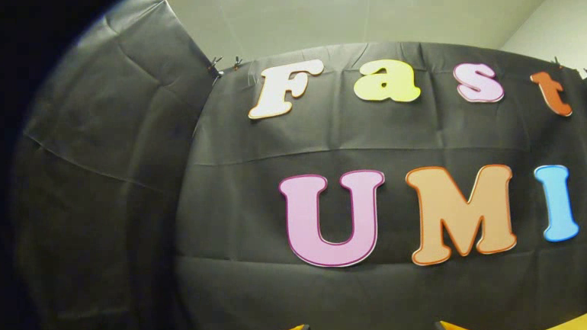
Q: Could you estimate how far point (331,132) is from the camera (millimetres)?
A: 752 millimetres
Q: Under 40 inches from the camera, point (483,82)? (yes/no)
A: yes
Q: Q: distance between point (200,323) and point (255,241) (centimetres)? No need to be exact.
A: 40 centimetres
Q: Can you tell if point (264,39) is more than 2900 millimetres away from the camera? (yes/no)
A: no
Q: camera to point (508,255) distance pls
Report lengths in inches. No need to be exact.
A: 16 inches
